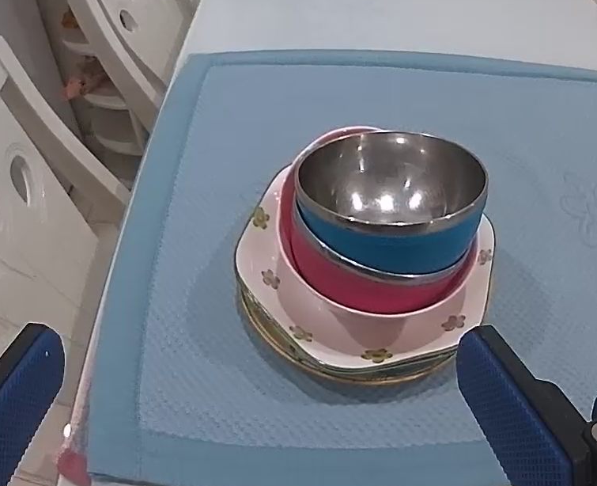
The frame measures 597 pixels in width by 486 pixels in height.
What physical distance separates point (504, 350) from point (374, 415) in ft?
0.731

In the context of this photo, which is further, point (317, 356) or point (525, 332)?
point (525, 332)

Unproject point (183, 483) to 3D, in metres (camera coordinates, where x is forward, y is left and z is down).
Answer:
(0.270, 0.068, 0.152)

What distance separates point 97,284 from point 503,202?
0.413 metres

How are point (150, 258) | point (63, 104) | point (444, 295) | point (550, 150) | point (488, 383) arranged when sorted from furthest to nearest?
1. point (63, 104)
2. point (550, 150)
3. point (150, 258)
4. point (444, 295)
5. point (488, 383)

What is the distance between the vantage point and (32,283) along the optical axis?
38.7 cm

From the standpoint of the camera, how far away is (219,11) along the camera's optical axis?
0.643 metres

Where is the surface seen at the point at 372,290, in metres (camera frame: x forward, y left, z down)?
(0.258, -0.040, 0.026)

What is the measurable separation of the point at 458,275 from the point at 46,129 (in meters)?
0.406

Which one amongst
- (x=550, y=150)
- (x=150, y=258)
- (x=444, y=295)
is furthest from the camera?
(x=550, y=150)

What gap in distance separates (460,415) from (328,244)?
6.20 inches

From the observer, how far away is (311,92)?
503mm

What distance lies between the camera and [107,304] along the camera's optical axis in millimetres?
343

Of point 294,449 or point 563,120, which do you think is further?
point 563,120

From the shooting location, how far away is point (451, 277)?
10.50 inches

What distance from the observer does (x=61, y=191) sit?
451 millimetres

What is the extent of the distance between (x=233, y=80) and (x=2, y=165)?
10.55 inches

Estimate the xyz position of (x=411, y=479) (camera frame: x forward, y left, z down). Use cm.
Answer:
(27.7, -7.4, 15.1)

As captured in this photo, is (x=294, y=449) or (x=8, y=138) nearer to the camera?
(x=294, y=449)

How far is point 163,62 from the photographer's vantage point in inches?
26.32

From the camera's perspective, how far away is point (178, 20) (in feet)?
2.451

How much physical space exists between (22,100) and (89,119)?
93.4 cm

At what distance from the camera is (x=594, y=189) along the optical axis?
42.7 cm
